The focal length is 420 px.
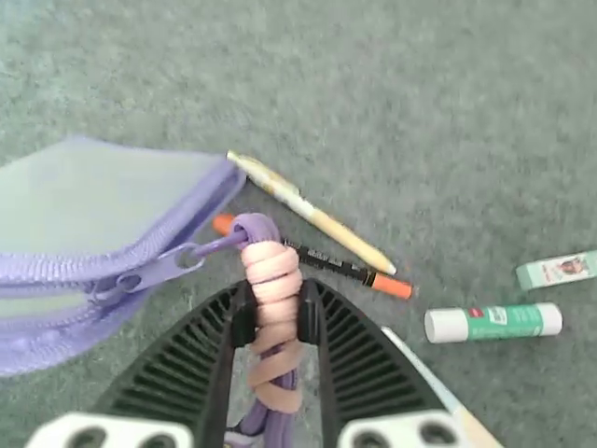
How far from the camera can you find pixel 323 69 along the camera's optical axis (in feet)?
1.102

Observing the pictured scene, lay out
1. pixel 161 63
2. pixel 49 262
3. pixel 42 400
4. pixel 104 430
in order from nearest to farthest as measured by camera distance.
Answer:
1. pixel 104 430
2. pixel 49 262
3. pixel 42 400
4. pixel 161 63

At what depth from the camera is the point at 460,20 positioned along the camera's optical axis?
0.345m

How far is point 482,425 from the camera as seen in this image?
0.257 m

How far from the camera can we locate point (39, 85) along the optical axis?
0.344 meters

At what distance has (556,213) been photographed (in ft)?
0.969

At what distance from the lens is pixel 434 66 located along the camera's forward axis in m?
0.333

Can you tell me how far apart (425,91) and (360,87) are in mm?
50

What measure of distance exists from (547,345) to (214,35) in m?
0.334

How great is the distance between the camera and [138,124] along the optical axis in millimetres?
331

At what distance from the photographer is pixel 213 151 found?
32.1 centimetres

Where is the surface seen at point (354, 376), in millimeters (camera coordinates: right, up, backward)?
(13, -34, -91)

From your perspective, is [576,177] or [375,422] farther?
[576,177]

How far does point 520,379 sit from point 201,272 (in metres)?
0.215

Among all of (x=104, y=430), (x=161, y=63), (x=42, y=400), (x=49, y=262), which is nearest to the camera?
(x=104, y=430)

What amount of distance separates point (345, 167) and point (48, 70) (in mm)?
256

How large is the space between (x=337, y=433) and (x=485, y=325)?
8.22 inches

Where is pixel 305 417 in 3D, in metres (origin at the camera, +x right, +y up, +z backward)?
(0.007, -0.121, -0.261)

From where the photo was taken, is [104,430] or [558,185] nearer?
[104,430]

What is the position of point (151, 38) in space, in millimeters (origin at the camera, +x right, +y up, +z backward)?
(-117, 150, -351)

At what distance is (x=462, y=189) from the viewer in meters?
0.302

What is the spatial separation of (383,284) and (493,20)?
0.782 feet
